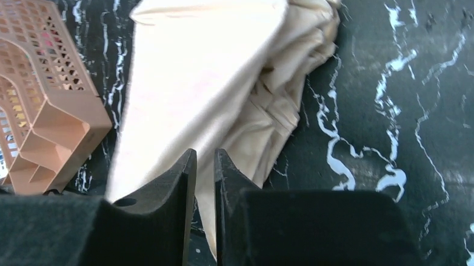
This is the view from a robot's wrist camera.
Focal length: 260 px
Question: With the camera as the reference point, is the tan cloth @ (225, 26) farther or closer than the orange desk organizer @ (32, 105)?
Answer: closer

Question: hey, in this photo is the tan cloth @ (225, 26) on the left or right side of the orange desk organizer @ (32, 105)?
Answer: right

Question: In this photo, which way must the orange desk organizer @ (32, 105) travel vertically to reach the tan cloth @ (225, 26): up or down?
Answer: up

